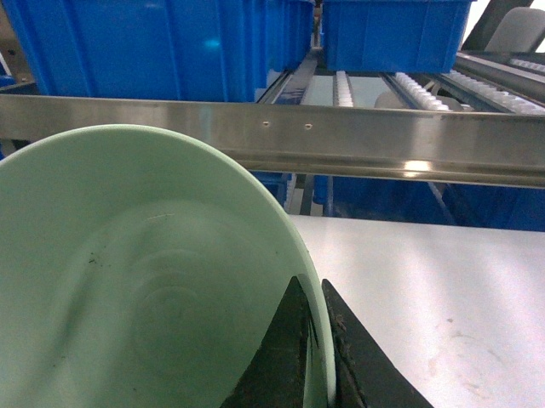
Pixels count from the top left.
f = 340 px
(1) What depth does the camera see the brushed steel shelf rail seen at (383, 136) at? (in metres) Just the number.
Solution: 0.465
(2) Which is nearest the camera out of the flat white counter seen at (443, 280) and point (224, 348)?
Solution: point (224, 348)
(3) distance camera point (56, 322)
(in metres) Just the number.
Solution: 0.119
